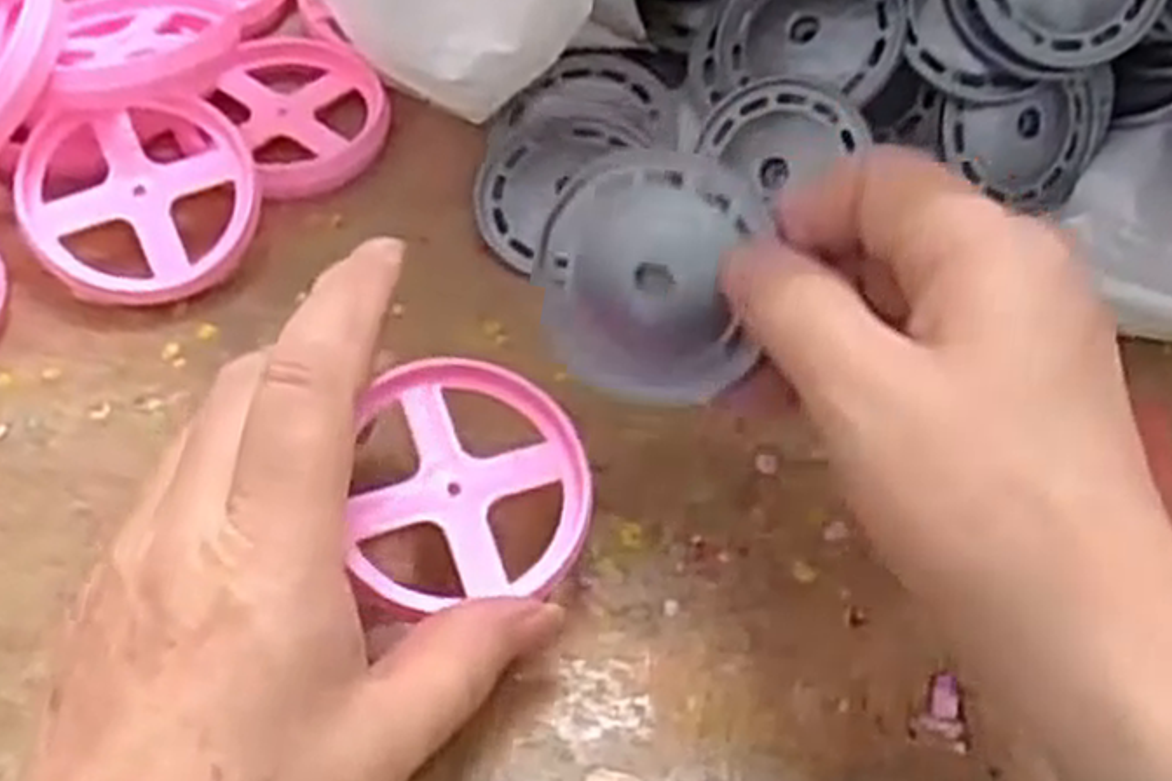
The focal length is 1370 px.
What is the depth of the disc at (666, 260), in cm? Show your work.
Endpoints: (651, 148), (651, 403)
Physical span ≈ 5.9 cm
Span in pixels = 403 - 148 = 255 px
Depth = focal length · physical span / span in pixels = 1370 · 5.9 / 255 = 31.7 cm
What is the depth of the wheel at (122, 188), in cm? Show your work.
Endpoints: (13, 200), (262, 200)
Physical span ≈ 7.1 cm
Span in pixels = 262 - 13 = 249 px
Depth = focal length · physical span / span in pixels = 1370 · 7.1 / 249 = 39.1 cm
